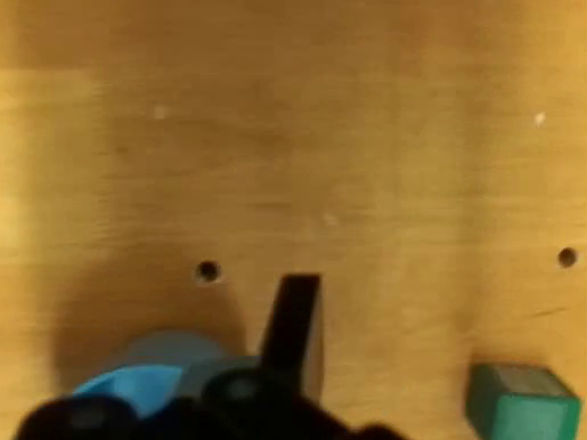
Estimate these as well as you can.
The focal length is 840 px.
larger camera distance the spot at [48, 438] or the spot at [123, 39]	The spot at [123, 39]
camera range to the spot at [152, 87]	37 cm
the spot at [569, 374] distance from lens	39 cm
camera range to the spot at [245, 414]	11 cm
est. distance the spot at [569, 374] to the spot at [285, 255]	15 cm
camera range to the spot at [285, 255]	38 cm
